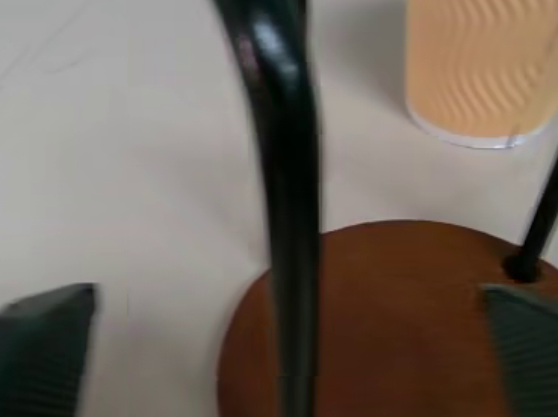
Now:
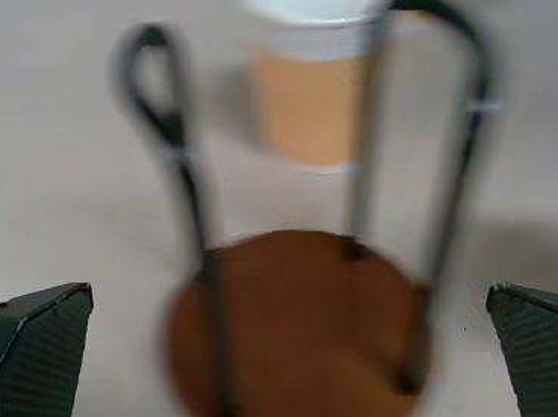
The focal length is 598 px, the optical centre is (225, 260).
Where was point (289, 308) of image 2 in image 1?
[417, 341]
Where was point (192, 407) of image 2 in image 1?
out of view
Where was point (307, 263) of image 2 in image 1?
[452, 275]
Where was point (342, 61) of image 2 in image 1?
out of view
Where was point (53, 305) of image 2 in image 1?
on the gripper
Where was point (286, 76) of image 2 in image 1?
out of view
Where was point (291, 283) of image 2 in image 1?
[424, 301]
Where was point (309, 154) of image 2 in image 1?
[467, 117]
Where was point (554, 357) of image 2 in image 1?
on the gripper
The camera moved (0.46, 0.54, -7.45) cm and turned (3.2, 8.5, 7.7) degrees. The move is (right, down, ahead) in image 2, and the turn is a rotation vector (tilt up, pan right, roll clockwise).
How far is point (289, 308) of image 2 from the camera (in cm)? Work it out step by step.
In image 1: (417, 341)
Lens distortion: small
Without the rotation = (417, 341) rotated by (-3.2, -8.5, -7.7) degrees = (335, 352)
Parallax in x = 335 - 289 = 46 px
Pixels from centre = 335 - 225 = 110 px
Depth = (focal length * move right - pixels from centre * move ahead) / parallax = (598 * 0.46 - 110 * (-7.45)) / 46 = (275.08 - (-819.5)) / 46 = 1094.58 / 46 = 23.8 cm
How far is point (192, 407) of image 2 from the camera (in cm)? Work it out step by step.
In image 1: out of view, so can't triangulate
Estimated depth ≈ 21.1 cm
